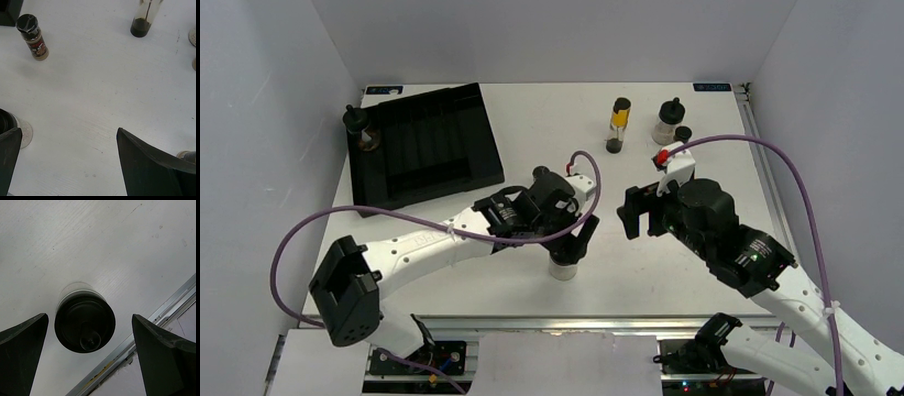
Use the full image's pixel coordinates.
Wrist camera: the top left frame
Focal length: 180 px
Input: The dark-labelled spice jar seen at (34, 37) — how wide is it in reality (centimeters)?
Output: roughly 3.6 cm
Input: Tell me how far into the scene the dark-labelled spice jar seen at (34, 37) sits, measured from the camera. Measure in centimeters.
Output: 35.0 cm, roughly.
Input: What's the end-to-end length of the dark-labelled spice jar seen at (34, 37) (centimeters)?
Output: 10.6 cm or so.
